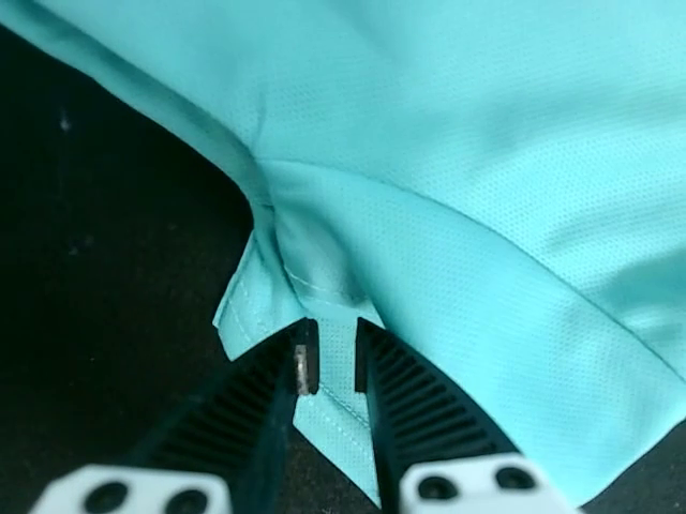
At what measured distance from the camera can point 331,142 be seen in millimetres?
131

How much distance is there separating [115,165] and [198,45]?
0.134 ft

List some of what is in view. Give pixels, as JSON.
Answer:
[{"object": "teal shirt", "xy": [461, 161]}]

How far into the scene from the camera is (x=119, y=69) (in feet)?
0.422

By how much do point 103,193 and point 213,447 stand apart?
8.7cm

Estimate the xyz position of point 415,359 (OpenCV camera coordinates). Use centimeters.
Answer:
(1.5, 2.4, 11.2)

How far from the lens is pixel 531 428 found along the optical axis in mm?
144

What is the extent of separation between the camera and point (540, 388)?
14.4 centimetres

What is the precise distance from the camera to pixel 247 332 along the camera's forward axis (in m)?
0.148

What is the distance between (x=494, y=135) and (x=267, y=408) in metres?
0.091

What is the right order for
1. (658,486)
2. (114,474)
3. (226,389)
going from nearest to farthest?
(114,474)
(226,389)
(658,486)

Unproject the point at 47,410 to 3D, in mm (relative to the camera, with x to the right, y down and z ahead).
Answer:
(-99, 50, 158)

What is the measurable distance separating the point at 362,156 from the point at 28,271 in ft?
0.343

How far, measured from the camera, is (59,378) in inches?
6.08

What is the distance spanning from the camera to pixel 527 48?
12.9cm

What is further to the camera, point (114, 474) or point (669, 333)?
point (669, 333)

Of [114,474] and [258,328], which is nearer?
[114,474]

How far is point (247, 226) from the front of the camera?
0.467 feet
